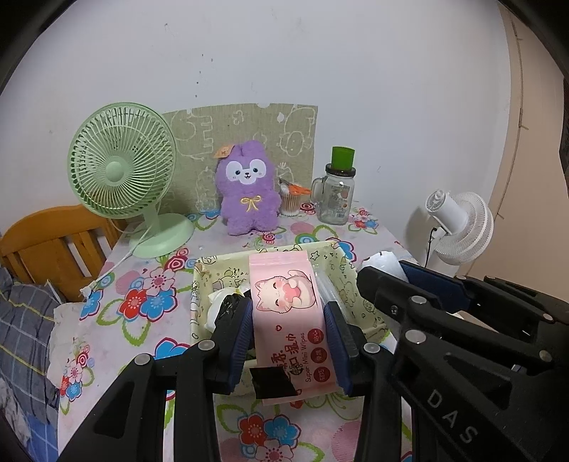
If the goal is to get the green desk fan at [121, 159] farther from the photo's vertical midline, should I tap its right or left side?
Right
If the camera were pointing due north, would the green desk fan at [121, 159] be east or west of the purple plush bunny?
West
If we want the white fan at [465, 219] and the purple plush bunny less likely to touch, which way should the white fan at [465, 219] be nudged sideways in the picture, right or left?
Right
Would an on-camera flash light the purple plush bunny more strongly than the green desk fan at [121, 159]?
No
